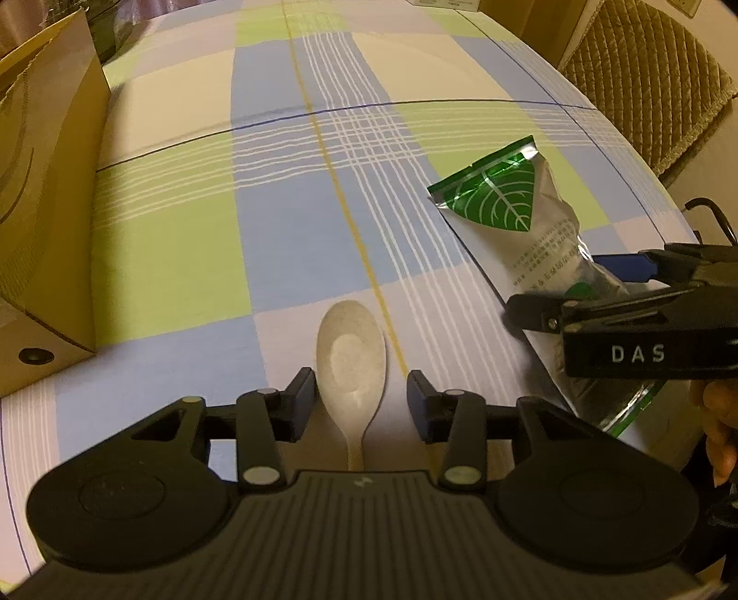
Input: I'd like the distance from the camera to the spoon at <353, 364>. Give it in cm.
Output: 15.5 cm
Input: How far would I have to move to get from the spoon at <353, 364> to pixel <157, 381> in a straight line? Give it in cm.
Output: 11.0 cm
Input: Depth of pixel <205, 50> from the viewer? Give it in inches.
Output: 12.6 in
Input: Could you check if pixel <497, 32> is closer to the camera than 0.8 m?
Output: yes
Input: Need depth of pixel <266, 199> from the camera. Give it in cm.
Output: 21.9 cm
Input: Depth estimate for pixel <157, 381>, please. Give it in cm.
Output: 16.0 cm
